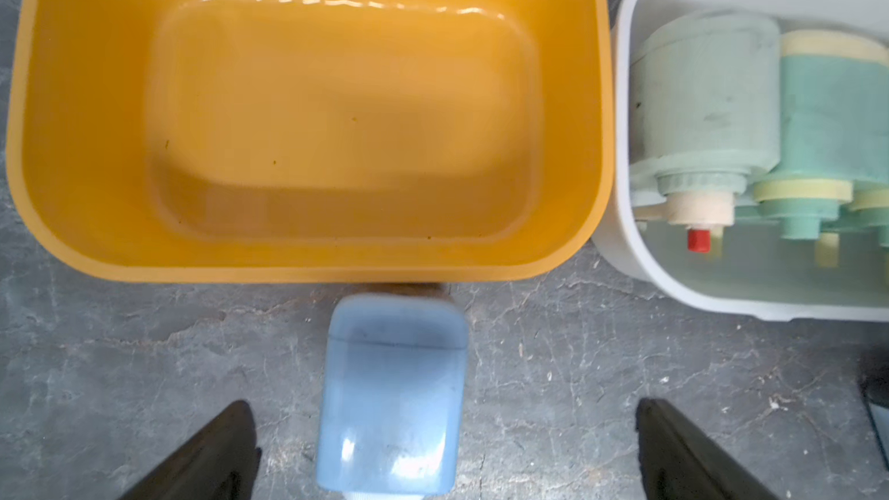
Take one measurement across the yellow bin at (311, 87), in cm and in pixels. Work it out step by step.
Physical size ≈ 24.3 cm
Edges: (14, 77), (610, 77)
Size in the image = 610 - 14 = 596 px
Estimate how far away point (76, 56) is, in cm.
16.9
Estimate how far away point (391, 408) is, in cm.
13.9
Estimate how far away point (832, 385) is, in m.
0.239
